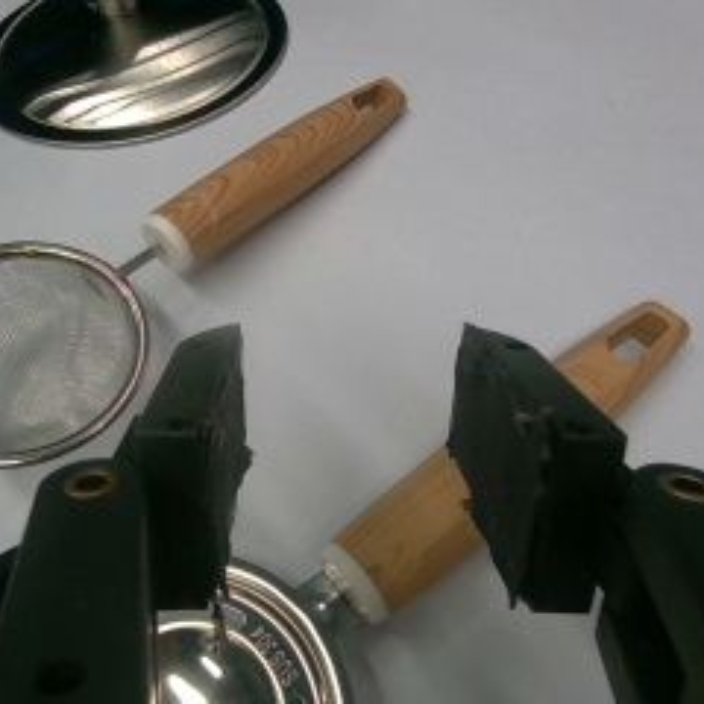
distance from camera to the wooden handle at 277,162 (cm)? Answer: About 20.8 centimetres
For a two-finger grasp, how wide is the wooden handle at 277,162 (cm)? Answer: About 2.2 centimetres
